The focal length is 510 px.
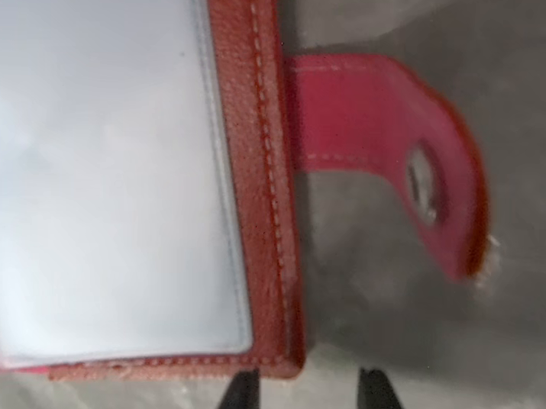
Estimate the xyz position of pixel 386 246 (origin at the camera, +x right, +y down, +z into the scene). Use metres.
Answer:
(0.024, 0.007, 0.107)

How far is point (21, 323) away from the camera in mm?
118

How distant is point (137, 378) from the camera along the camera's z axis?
0.416 feet

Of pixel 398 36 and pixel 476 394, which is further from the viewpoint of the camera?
pixel 476 394

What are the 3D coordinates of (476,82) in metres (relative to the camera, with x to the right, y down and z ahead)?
(0.038, -0.021, 0.091)

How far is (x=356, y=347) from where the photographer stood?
0.384 feet

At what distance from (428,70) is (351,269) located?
4.2 cm

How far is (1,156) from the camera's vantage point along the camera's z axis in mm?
104

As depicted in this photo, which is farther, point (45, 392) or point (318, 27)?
point (45, 392)

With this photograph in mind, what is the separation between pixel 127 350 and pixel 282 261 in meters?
0.038

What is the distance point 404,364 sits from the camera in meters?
0.117

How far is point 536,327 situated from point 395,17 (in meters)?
0.066

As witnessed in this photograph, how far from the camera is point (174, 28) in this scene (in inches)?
3.64

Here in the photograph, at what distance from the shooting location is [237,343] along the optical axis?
11.5 centimetres

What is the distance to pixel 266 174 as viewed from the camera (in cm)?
10.1

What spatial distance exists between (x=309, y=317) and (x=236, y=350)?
17 millimetres

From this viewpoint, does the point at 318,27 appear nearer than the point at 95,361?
Yes

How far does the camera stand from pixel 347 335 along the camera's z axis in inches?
4.57

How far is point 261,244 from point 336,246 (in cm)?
1.5

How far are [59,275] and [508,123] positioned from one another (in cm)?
9.3

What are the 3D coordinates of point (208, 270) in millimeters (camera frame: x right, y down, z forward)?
(-12, 12, 109)
